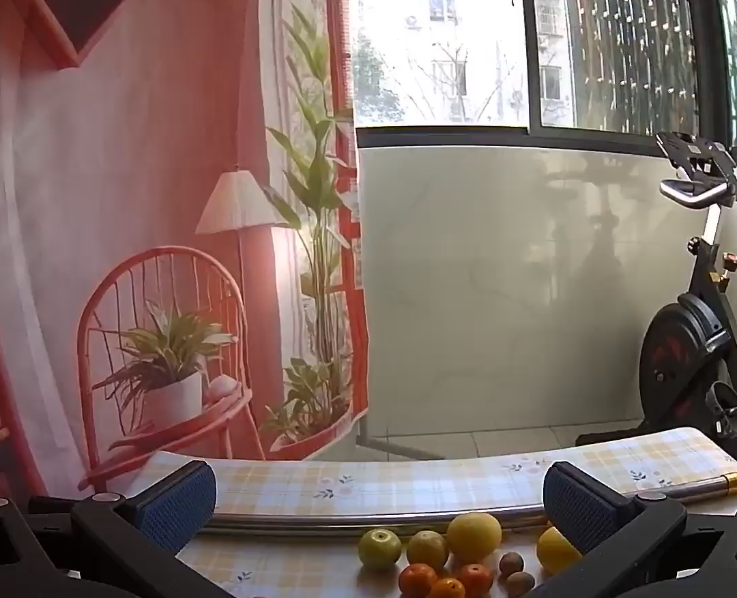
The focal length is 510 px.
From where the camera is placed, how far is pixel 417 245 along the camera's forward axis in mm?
1592

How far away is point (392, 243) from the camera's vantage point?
158.9 centimetres

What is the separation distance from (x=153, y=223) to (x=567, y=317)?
134.1 centimetres

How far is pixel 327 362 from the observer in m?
1.34

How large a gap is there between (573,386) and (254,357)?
116.0 cm

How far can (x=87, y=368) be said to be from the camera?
2.431 ft

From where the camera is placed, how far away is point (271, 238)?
112.6 cm

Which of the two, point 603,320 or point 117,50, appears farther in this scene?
point 603,320

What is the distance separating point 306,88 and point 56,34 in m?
0.66

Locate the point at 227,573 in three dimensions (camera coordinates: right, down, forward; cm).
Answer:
(-16.0, 30.3, 49.5)

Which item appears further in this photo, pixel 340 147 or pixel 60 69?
pixel 340 147

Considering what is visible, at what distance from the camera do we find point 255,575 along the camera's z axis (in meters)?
0.49

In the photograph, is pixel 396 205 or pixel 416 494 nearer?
pixel 416 494

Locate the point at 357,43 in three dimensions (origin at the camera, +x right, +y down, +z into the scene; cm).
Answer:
(-3.8, -86.4, 156.8)

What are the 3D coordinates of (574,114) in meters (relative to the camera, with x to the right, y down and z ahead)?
(0.731, -0.680, 1.648)

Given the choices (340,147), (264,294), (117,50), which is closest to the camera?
(117,50)

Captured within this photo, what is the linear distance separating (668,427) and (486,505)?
1047mm

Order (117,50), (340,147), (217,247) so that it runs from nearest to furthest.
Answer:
(117,50), (217,247), (340,147)

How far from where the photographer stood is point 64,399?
0.70 m

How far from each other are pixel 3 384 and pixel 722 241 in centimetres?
190.3

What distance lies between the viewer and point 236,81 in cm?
96.9

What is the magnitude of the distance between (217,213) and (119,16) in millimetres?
440

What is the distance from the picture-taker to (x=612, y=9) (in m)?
1.56
